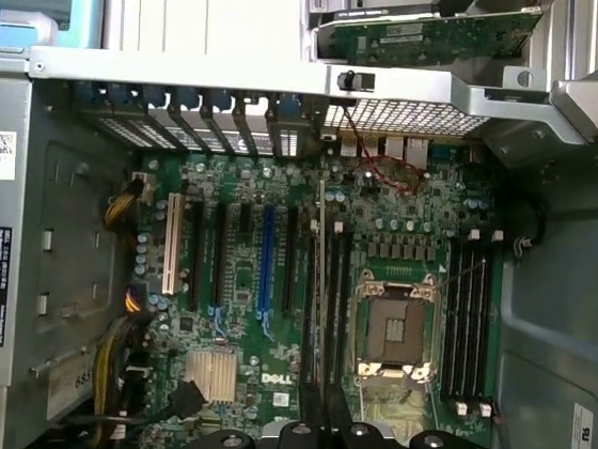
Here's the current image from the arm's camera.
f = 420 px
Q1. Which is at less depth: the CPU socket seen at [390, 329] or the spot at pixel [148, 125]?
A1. spot at pixel [148, 125]

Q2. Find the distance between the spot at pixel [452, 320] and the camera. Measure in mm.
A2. 368

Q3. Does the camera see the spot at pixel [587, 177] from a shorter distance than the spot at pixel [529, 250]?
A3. yes

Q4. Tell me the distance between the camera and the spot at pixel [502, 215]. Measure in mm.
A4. 375

